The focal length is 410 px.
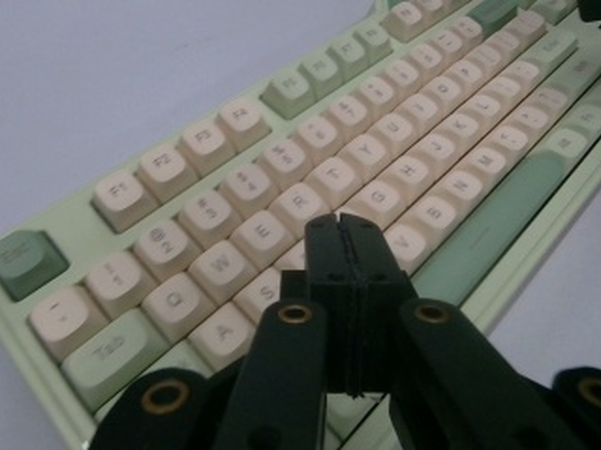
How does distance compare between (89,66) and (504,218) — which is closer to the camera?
(504,218)

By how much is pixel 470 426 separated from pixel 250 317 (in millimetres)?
91

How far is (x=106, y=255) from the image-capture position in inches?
5.58

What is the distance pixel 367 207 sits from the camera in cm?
15.3

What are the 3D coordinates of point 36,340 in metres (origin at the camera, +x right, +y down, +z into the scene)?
(-0.082, 0.036, 0.125)

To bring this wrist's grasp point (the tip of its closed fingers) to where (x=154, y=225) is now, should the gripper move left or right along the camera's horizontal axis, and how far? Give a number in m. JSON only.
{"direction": "left", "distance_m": 0.059}

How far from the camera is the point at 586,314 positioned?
163 mm

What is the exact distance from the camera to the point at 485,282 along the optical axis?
14.5 centimetres

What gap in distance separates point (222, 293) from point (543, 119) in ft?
0.53

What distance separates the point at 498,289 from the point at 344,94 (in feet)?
0.35

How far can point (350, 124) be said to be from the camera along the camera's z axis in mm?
173

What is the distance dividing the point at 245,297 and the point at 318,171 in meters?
0.06

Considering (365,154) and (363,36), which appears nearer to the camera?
(365,154)

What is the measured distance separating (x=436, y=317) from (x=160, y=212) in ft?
0.37

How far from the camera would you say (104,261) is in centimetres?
13.3

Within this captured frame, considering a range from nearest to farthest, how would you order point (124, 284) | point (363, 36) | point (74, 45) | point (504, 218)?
point (124, 284)
point (504, 218)
point (363, 36)
point (74, 45)

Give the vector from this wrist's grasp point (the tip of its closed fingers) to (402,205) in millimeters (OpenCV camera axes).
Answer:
(31, -15, 44)

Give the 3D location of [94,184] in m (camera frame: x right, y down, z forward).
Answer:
(-0.079, -0.016, 0.156)

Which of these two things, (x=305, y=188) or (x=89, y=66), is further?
(x=89, y=66)

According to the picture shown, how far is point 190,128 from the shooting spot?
16.1cm

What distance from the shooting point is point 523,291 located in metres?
0.17

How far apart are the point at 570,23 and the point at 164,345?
0.28 m

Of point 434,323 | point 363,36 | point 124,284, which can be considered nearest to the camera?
point 434,323

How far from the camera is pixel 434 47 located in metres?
0.21

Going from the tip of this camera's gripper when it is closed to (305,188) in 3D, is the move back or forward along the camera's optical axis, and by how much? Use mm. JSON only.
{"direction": "forward", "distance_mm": 42}

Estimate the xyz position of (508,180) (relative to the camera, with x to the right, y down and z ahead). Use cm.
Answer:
(8.5, -1.8, 16.8)

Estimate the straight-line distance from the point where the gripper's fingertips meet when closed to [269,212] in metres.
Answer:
0.04
